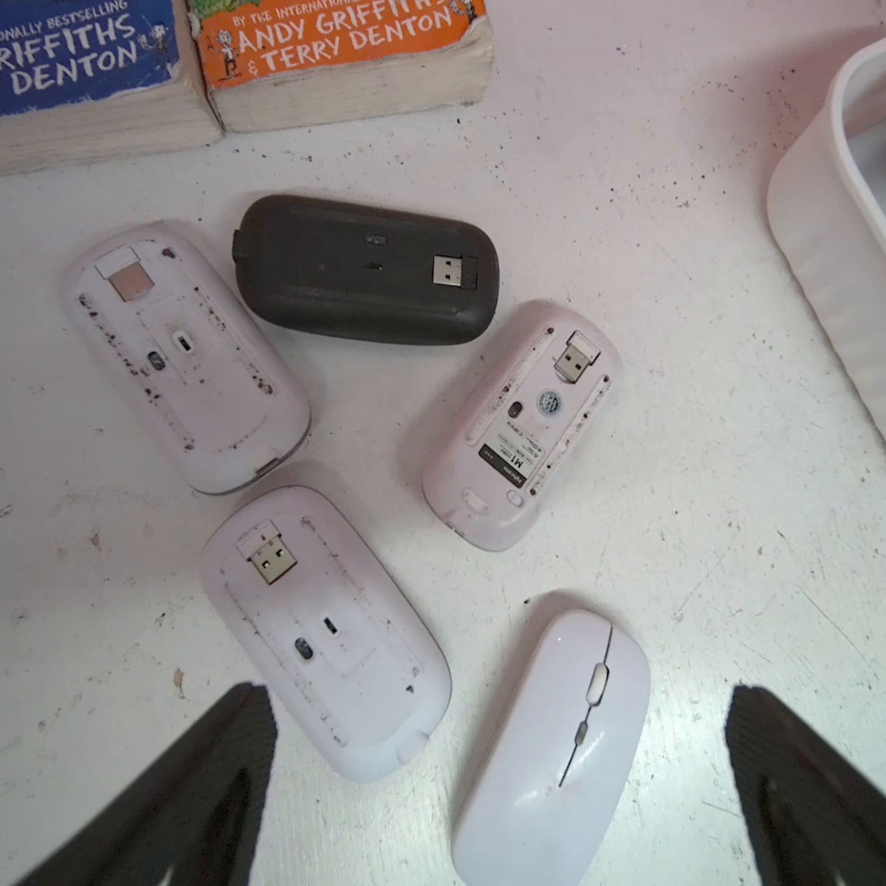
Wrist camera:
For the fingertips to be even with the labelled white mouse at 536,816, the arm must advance 4.8 centimeters.
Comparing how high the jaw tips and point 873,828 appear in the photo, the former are higher.
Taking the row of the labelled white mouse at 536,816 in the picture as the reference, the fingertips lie above it.
